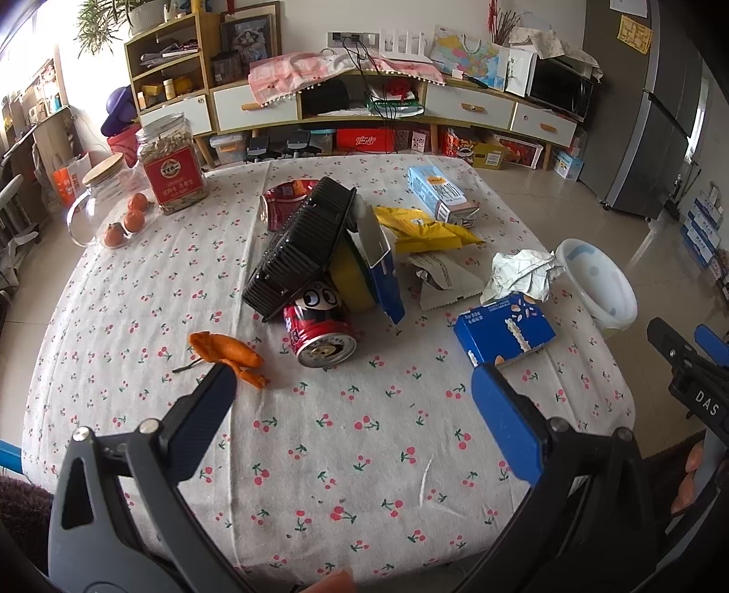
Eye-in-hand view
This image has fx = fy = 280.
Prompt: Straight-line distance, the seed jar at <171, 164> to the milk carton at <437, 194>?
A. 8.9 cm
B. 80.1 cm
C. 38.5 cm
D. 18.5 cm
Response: C.

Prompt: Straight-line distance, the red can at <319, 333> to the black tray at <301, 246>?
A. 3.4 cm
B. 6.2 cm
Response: B.

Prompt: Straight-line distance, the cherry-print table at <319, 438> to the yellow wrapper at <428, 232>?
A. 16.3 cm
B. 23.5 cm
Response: B.

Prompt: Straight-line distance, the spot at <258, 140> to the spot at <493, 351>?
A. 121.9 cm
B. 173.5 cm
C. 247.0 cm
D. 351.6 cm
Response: A.

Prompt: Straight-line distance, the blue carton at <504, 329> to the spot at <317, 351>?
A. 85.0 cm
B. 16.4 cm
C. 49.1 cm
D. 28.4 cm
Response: B.

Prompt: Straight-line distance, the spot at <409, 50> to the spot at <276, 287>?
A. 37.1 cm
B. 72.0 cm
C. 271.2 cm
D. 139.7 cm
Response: D.

